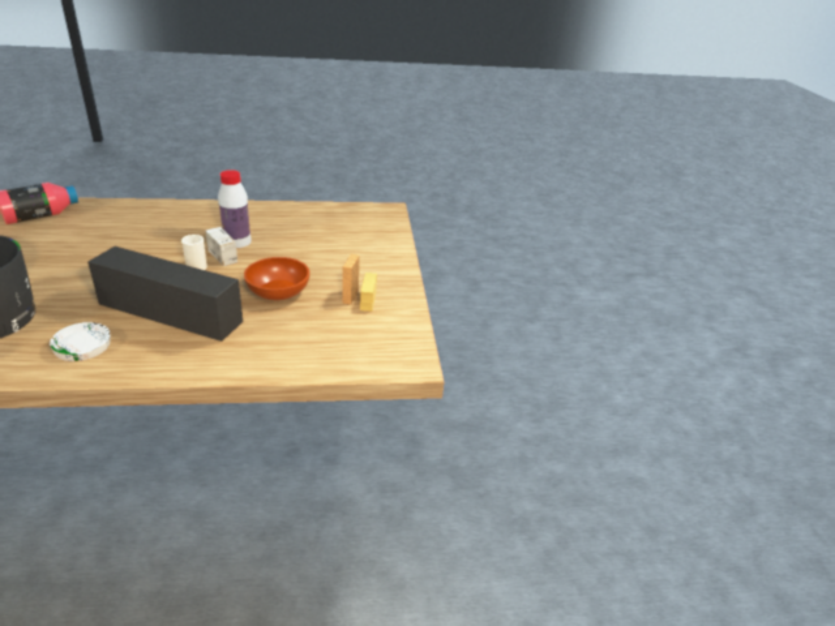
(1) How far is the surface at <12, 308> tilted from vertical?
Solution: 4 degrees
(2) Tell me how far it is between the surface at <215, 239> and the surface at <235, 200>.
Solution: 6.9 cm
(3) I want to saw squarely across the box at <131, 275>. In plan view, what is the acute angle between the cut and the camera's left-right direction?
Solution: 72 degrees
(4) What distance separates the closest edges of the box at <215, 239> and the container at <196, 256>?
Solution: 2.0 cm
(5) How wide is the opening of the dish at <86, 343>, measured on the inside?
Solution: 6.0 cm
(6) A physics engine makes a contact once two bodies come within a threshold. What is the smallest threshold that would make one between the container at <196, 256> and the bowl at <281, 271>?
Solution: 8.5 cm
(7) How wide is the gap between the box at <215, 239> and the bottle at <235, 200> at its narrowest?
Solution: 0.7 cm
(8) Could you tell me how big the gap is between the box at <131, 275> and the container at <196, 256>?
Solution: 7.9 cm
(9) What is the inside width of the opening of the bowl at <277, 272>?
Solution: 8.7 cm
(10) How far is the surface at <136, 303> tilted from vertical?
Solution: 0 degrees
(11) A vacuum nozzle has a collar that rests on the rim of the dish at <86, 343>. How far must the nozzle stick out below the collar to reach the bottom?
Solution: 0.9 cm
